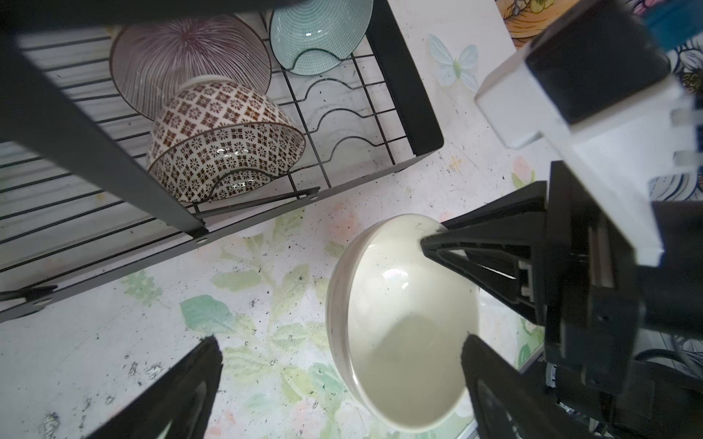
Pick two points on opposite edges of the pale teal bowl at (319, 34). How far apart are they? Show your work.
True size ≈ 10.5 cm
Opposite edges: (270, 38), (363, 38)
Size in pixels = 363 − 270 = 93 px
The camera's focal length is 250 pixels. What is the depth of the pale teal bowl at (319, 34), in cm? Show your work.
Depth = focal length × true size / size in pixels = 250 × 10.5 / 93 = 28.2 cm
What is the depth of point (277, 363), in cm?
24.7
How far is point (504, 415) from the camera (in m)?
0.08
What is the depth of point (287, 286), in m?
0.26
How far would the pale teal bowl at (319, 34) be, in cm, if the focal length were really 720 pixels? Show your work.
Depth = focal length × true size / size in pixels = 720 × 10.5 / 93 = 81.3 cm
